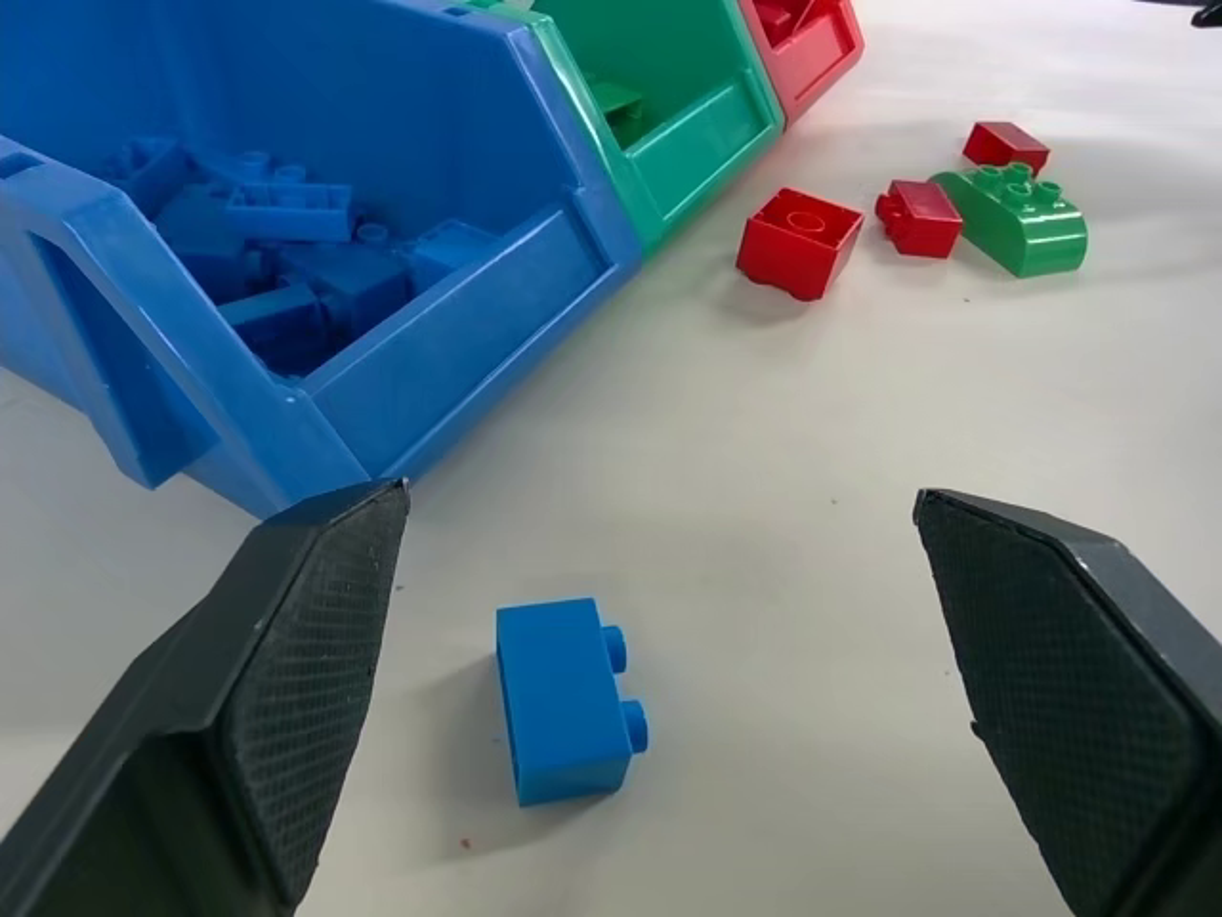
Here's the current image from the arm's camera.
Q: Suppose an object were set at the exact midpoint of the blue block @ (575, 736) and the green block @ (1020, 220). Would it show up right of the blue block @ (575, 736) in the image?
A) no
B) yes
A: B
Q: Splitting the picture with one vertical line so the green block @ (1020, 220) and the blue block @ (575, 736) land on different sides, which side gets the blue block @ (575, 736): right or left?
A) right
B) left
A: B
Q: After a quarter turn clockwise of the image, which of the green block @ (1020, 220) or the blue block @ (575, 736) lies closer to the right edge?
A) the blue block
B) the green block
A: B
Q: With one ping from a sonar on the camera, would it pick up the echo off the blue block @ (575, 736) after the one off the red block @ (799, 239)?
A) no
B) yes
A: A
